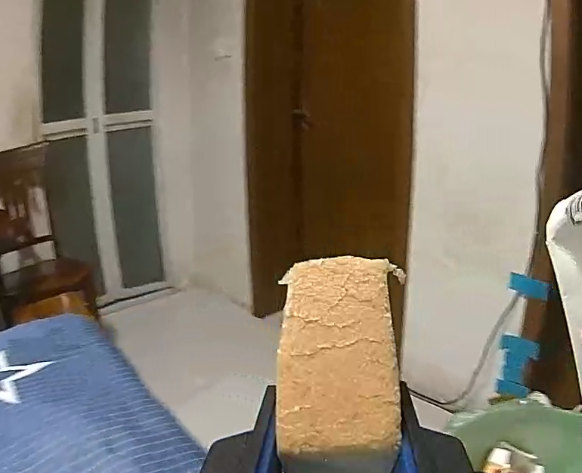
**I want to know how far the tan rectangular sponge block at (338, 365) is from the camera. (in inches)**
Depth: 4.1 inches.

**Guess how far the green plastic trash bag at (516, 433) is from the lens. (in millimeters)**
The depth is 413 millimeters.

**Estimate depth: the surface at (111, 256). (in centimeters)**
The depth is 254.5 centimeters.

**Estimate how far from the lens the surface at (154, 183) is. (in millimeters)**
Its depth is about 2635 millimeters.

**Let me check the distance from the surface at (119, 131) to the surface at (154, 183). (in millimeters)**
About 383 millimeters apart.

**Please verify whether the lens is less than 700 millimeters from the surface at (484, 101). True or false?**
false

